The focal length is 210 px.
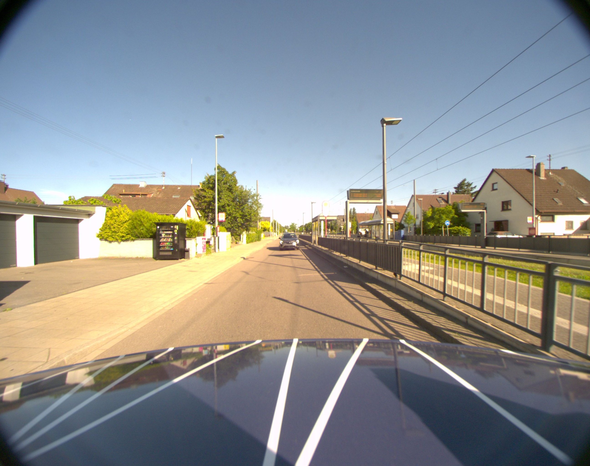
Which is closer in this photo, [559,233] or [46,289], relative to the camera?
[46,289]

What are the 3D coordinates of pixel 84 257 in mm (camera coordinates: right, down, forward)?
(-11231, 1186, 10971)

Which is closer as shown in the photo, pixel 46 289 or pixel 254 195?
pixel 46 289

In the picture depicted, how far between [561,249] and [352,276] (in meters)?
12.2

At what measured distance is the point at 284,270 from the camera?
934 cm

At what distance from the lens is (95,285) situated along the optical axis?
627cm

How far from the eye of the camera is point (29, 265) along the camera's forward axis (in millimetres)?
8437

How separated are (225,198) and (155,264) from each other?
1281 centimetres

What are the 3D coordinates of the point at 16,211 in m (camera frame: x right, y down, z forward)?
(-10.88, -0.94, 8.05)

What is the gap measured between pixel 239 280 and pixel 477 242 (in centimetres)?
1744

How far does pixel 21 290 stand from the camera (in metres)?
5.73

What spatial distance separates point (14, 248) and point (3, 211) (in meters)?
1.53

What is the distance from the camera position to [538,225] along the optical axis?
23.9m

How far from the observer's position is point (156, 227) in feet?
34.8

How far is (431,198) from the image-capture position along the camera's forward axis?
45.3m

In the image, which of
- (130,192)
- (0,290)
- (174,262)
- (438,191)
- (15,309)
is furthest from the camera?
(438,191)

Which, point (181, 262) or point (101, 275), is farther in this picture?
point (181, 262)

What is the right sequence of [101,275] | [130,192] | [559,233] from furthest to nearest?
[130,192]
[559,233]
[101,275]

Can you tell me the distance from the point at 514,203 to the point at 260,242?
3389cm

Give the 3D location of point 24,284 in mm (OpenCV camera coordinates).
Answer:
(-8251, 1490, 6301)

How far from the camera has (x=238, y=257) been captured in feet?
46.5

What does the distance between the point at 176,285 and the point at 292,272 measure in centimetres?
433

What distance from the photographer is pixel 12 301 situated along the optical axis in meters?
4.88
